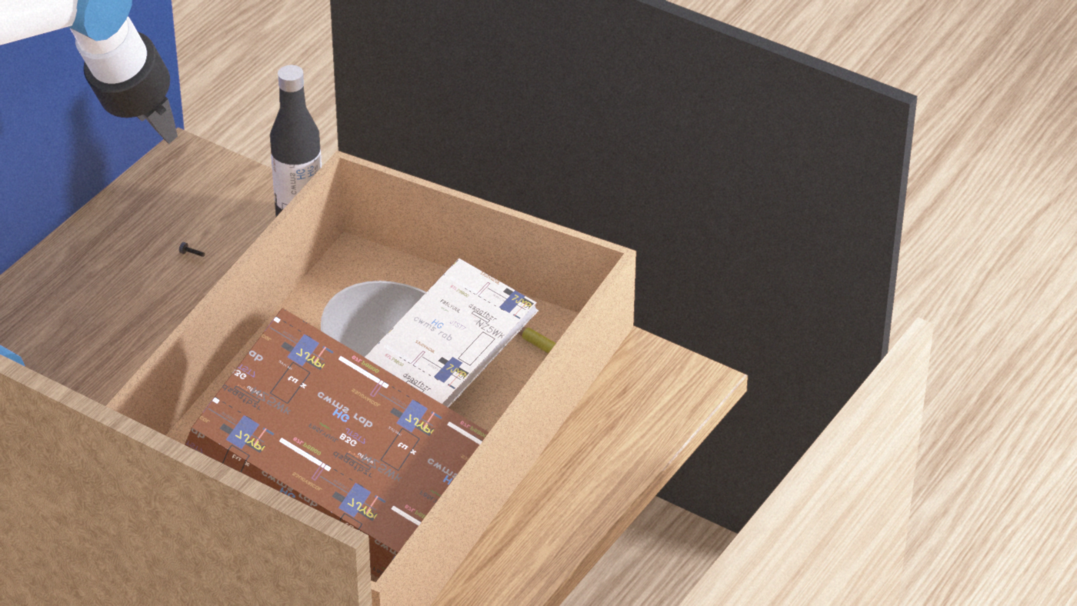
How far is the bottle at (292, 139) from me, looking through this camera?
[a] 21.6 ft
[b] 41.1 ft
[c] 11.3 ft
[c]

Could you estimate how far the book at (453, 332) is from the camera?
[a] 29.9 ft
[b] 18.0 ft
[c] 10.8 ft
[c]

How far is the bolt at (186, 248) from where the picture was taken?
[a] 11.5 ft
[b] 5.5 ft
[a]

I'd like the distance from the camera to the box at (336, 434).
[a] 2.4 ft
[b] 21.2 ft
[c] 10.3 ft
[d] 5.0 ft
[c]

